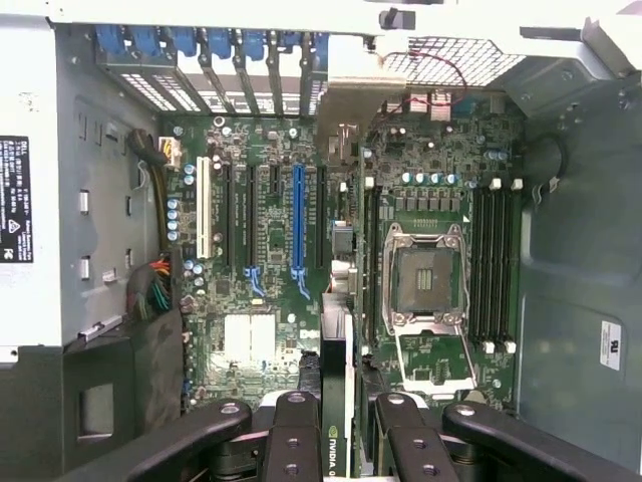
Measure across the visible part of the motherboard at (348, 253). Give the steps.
Physical size ≈ 30.5 cm
Endpoints: (183, 254), (518, 252)
Apparent size = sqrt((518 - 183)^2 + (254 - 252)^2) = 335 px
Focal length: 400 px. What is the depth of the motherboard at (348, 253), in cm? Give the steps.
Depth = focal length * physical size / apparent size = 400 * 30.5 / 335 = 36.4 cm
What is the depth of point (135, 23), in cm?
19.4
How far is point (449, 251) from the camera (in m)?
0.362
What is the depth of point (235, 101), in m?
0.307
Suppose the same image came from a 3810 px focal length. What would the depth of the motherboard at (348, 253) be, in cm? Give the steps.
Depth = focal length * physical size / apparent size = 3810 * 30.5 / 335 = 346.9 cm
